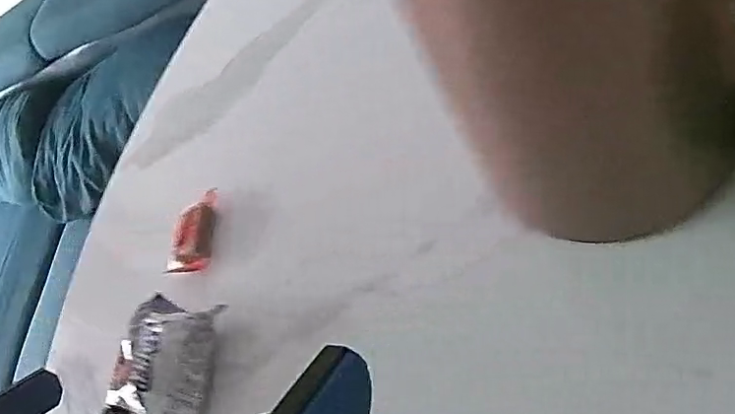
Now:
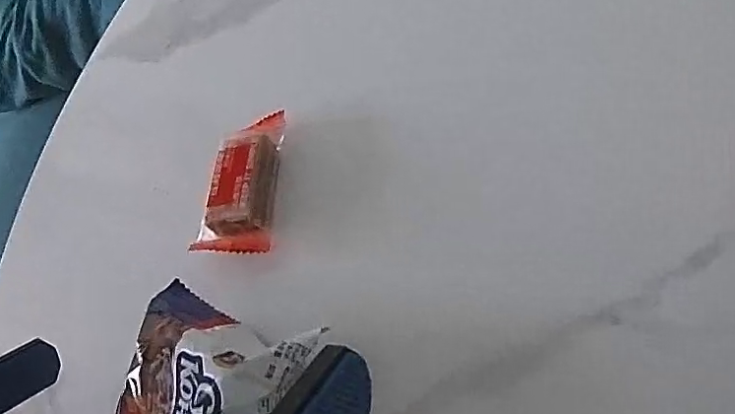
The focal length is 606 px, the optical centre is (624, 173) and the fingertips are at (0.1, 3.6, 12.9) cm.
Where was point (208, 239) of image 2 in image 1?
[176, 267]
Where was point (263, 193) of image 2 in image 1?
[205, 238]
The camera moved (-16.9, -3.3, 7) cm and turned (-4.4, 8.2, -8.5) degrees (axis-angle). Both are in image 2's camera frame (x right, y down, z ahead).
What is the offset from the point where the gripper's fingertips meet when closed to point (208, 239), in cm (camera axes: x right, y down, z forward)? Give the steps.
In image 1: (176, 267)
Lens distortion: too large to triangulate
Estimated depth ≈ 19.4 cm
Right of the camera ≈ -16.2 cm
Down from the camera ≈ 2.6 cm
From the fingertips = (right, down, depth) − fingertips = (-16.2, 2.6, 19.4) − (0.1, 3.6, 12.9) = (-16.3, -1.0, 6.5) cm
If I closed now, would that point be between the fingertips? no
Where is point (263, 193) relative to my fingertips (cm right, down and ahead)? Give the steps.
In image 1: (205, 238)
Lens distortion: too large to triangulate
Estimated depth ≈ 20.5 cm
Right of the camera ≈ -14.0 cm
Down from the camera ≈ 0.8 cm
From the fingertips = (right, down, depth) − fingertips = (-14.0, 0.8, 20.5) − (0.1, 3.6, 12.9) = (-14.1, -2.8, 7.6) cm
If I closed now, would that point be between the fingertips? no
